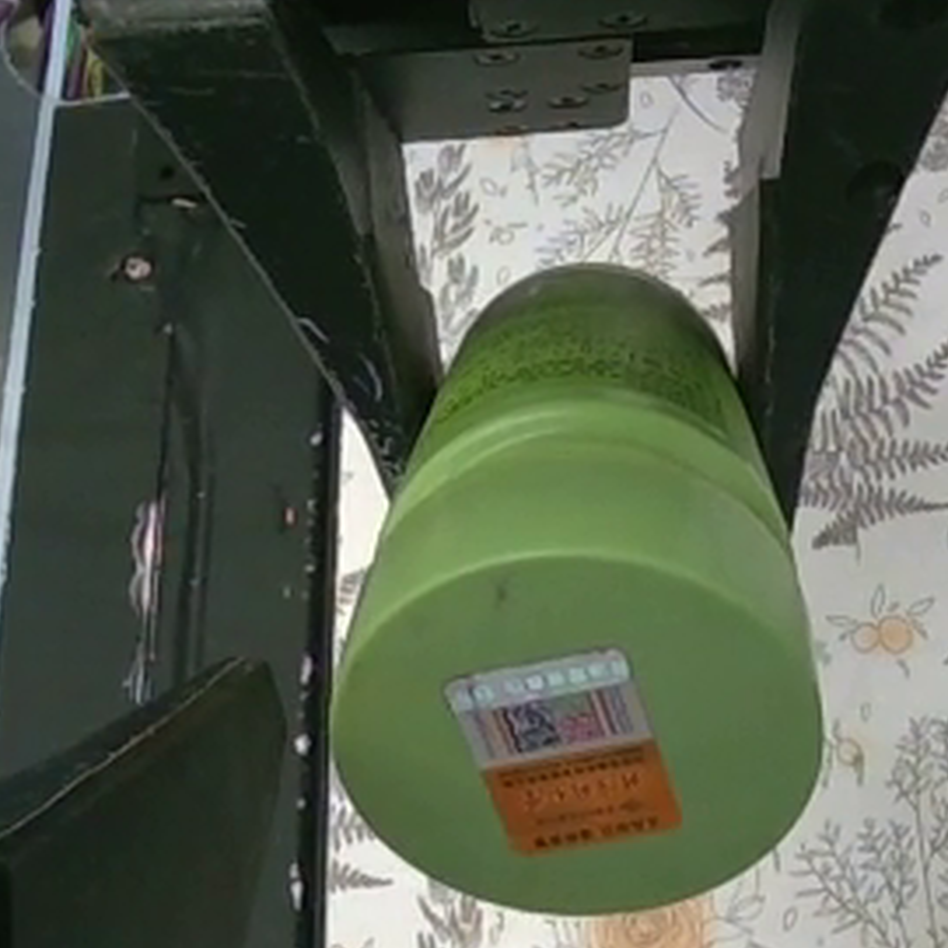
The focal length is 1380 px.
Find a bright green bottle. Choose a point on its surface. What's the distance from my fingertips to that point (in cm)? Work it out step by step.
Where the fingertips would meet: pixel (623, 701), depth ≈ 14.9 cm
Bright green bottle: pixel (575, 697), depth ≈ 13.2 cm
Forward = object depth − fingertip depth = 13.2 − 14.9 = -1.7 cm
Right of the fingertips ≈ -0.4 cm
Down from the fingertips ≈ -0.2 cm
Straight-line distance = √(forward² + right² + down²) = √((-1.7)² + (-0.4)² + (-0.2)²) = 1.8 cm
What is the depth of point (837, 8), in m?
0.15
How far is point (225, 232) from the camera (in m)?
0.54
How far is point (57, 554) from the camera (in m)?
0.51
